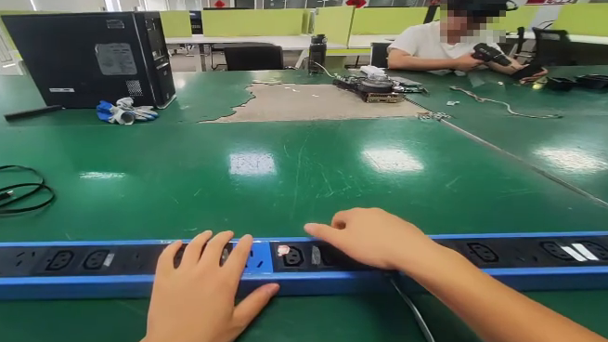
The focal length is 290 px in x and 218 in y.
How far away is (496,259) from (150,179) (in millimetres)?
510

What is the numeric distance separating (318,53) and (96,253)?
1389 mm

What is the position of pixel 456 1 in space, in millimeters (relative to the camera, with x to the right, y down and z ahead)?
(718, -1076, 1432)

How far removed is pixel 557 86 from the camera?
4.431 ft

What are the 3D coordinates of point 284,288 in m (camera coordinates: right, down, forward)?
(-0.025, 0.160, 0.336)

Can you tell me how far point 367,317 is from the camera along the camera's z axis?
34.2 cm

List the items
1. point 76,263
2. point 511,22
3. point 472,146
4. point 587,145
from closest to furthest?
point 76,263 → point 472,146 → point 587,145 → point 511,22

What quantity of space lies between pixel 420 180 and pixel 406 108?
47.7cm

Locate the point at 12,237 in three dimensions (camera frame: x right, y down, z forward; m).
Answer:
(-0.413, 0.130, 0.360)

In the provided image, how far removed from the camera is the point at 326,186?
1.806ft

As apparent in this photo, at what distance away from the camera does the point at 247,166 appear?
1.895 ft

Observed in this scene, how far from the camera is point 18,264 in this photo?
282 mm

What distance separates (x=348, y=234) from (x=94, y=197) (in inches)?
16.36

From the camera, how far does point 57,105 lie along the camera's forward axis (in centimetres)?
81.6

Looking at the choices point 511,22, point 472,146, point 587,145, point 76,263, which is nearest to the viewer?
point 76,263

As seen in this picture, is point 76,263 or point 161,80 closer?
point 76,263

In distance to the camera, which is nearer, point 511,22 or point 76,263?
point 76,263

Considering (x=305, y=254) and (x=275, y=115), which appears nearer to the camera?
(x=305, y=254)

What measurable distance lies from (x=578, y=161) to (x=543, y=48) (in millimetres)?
2190

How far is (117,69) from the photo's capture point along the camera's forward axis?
73.7 centimetres

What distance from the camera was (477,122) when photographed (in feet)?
3.02

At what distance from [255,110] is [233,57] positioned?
1246 mm

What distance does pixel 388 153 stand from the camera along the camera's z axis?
68.4cm
